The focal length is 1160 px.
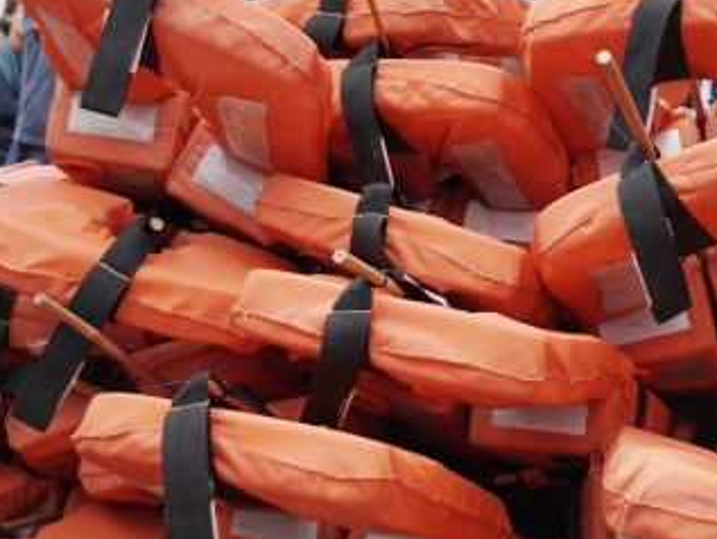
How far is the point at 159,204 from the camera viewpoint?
2.48 m

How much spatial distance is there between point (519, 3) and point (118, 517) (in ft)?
4.63

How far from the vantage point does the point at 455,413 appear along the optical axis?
216 centimetres

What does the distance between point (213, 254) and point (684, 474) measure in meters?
1.04

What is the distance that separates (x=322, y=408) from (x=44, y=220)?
0.74m

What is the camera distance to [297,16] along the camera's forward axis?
107 inches

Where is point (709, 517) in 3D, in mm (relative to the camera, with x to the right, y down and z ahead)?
(484, 340, 1630)

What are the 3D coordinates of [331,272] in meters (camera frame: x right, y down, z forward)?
(-0.06, 0.00, 2.32)

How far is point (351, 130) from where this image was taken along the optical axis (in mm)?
2380

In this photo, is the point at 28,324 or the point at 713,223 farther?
the point at 28,324

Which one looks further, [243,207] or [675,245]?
[243,207]

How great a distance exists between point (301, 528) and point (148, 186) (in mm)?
836

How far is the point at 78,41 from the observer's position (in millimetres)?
2272

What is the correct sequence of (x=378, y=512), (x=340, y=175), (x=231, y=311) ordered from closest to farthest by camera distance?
(x=378, y=512) < (x=231, y=311) < (x=340, y=175)

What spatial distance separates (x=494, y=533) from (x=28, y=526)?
93cm

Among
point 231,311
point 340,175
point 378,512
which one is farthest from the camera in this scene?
point 340,175

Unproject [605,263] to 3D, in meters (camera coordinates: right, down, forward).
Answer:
(0.42, -0.01, 1.99)

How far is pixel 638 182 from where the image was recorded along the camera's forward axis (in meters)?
1.89

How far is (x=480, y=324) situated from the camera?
6.26ft

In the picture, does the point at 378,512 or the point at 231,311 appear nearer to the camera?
the point at 378,512

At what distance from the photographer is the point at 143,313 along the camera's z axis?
7.21 ft

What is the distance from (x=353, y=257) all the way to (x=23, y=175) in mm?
1150

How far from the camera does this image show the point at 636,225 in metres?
1.89
